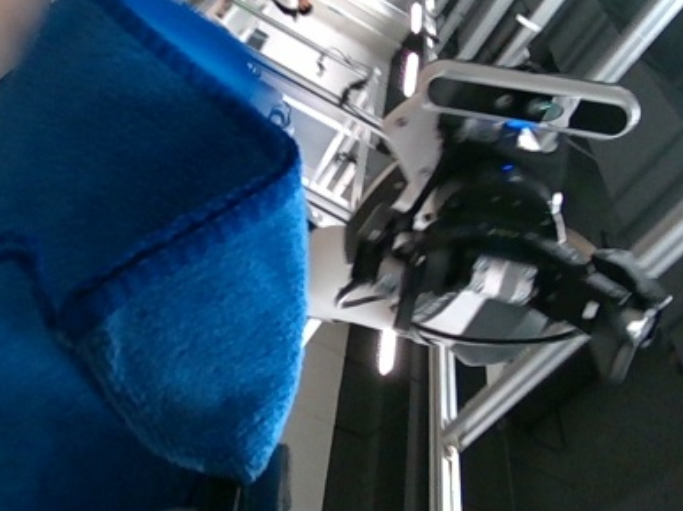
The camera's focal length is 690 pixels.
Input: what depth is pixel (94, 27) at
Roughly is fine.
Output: The depth is 131 mm.
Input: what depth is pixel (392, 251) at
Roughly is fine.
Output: The depth is 442 mm.
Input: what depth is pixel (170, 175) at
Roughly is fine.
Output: The depth is 127 mm.
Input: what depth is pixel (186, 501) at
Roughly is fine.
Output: The depth is 138 mm.
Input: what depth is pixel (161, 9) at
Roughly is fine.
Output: The depth is 139 mm.
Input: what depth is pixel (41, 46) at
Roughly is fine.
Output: The depth is 133 mm.
